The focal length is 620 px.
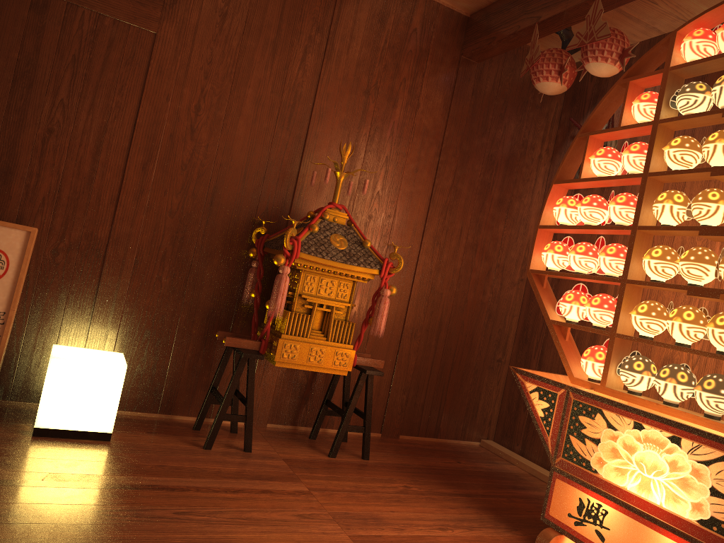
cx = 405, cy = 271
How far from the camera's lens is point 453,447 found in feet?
12.3

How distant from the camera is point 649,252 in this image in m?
2.43

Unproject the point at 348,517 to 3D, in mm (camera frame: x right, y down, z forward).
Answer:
(-208, 900, 2290)

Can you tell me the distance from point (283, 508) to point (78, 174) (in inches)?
69.2

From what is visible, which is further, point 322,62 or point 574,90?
point 574,90

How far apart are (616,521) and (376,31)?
2684 millimetres

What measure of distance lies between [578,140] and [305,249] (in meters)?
1.38

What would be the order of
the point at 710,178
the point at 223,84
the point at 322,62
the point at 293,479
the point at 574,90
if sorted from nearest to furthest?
the point at 710,178 < the point at 293,479 < the point at 223,84 < the point at 322,62 < the point at 574,90

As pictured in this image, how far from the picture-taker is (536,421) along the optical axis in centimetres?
261

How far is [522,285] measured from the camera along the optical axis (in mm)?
4031

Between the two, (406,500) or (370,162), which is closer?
(406,500)

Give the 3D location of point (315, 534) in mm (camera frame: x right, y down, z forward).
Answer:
(-300, 874, 2079)

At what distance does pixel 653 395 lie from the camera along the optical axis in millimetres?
3029

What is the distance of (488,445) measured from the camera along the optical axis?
3.87m

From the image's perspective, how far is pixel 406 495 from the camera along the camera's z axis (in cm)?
267

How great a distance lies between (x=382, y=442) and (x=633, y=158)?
2.00 m

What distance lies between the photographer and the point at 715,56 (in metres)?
2.35

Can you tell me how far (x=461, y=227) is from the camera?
3.78 meters

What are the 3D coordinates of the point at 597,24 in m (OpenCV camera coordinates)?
(0.77, -1.00, 2.52)

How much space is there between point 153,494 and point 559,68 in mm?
2362

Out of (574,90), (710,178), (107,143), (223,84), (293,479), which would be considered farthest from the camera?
(574,90)

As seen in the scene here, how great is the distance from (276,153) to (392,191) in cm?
69
